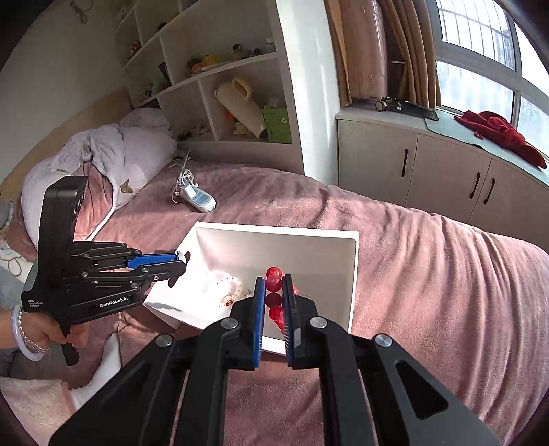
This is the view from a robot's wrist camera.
[INFO] the spot at (205, 180) observed depth: 27 inches
[INFO] range the spot at (366, 253) to the spot at (446, 261): 7 inches
[INFO] point-to-point distance the spot at (243, 398)–the spot at (285, 263): 9 inches
[INFO] closest to lens, the spot at (243, 398) or the spot at (320, 270): the spot at (243, 398)
[INFO] the spot at (427, 338) depth: 9 inches
[INFO] distance between the spot at (427, 338) and the spot at (320, 270): 9 inches
[INFO] the spot at (285, 263) depth value: 14 inches
[INFO] range to the spot at (366, 253): 14 inches
